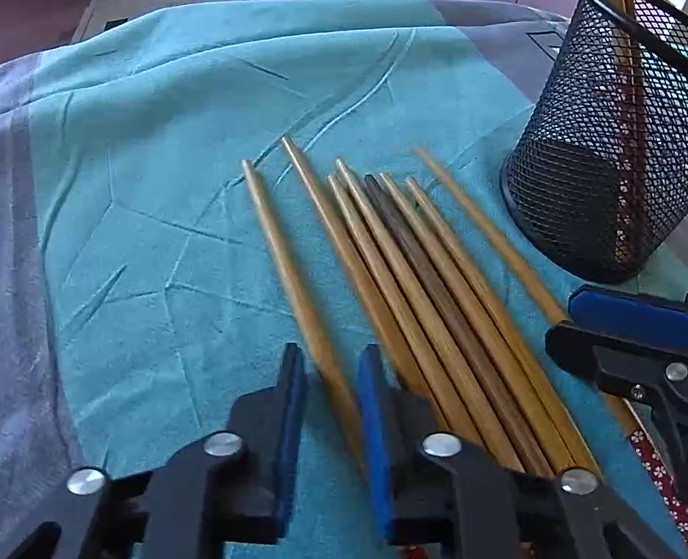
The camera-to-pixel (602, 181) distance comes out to 139 millimetres.
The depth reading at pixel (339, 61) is 215 millimetres.
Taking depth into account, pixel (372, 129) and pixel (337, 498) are 151 millimetres apart.
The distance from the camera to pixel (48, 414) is 109 millimetres.
